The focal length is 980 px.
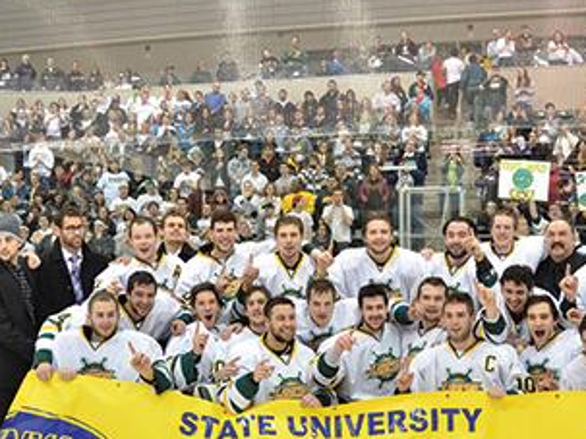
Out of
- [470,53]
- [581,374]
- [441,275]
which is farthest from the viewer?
[470,53]

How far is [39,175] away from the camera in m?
11.7

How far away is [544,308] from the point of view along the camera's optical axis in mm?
4166

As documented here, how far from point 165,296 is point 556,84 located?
7973 mm

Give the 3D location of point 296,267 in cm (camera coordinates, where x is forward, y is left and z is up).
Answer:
(521, -2, -26)

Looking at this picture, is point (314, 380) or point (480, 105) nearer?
point (314, 380)

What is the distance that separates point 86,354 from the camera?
4.43 metres

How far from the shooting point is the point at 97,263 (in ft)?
17.5

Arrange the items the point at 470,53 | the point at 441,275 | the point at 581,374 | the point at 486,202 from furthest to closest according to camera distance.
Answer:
the point at 470,53 > the point at 486,202 > the point at 441,275 > the point at 581,374

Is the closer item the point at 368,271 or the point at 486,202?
the point at 368,271

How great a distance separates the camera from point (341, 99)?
11.6 m

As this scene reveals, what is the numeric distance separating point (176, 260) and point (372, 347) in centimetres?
149

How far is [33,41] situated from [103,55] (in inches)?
38.1

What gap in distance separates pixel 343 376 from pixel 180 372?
728 millimetres

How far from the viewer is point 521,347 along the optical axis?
171 inches

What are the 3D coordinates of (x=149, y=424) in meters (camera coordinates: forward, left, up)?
(4.10, 0.60, -0.86)

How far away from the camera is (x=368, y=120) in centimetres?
1125

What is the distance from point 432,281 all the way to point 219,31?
30.7 feet

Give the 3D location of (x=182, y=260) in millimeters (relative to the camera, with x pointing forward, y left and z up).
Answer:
(5698, 642, -237)

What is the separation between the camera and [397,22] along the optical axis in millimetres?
12888

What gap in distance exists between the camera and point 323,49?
12.4 metres

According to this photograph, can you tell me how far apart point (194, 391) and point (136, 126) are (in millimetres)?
7842

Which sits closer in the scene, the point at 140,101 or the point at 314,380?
the point at 314,380
